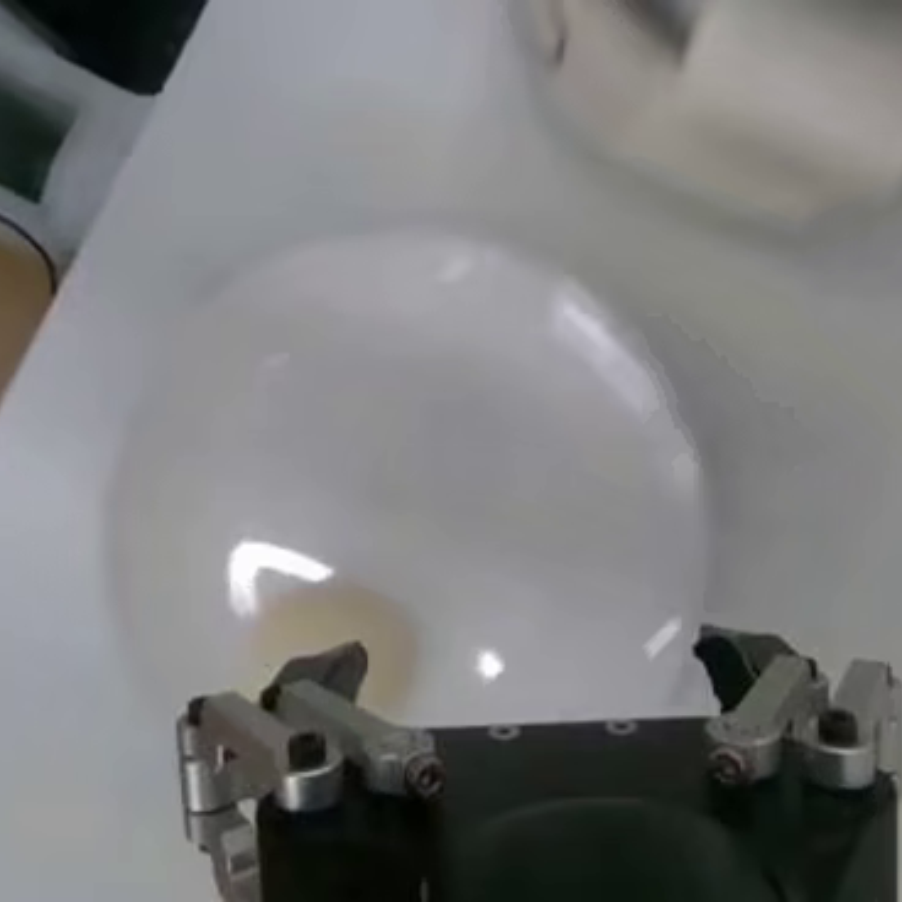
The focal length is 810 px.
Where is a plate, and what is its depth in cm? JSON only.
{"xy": [413, 481], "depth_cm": 43.9}
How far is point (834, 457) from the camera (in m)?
0.463
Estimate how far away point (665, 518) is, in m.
0.442
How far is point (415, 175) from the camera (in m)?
0.445
